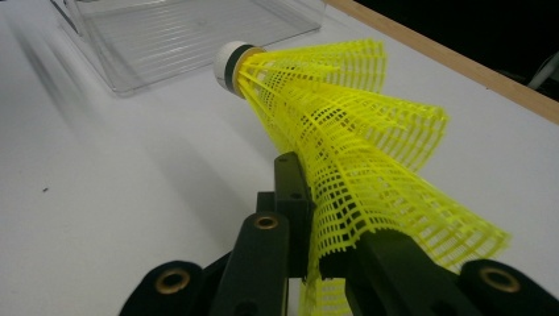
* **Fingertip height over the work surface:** 2.8 inches
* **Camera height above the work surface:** 6.2 inches
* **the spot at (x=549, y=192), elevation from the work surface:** 0.0 inches
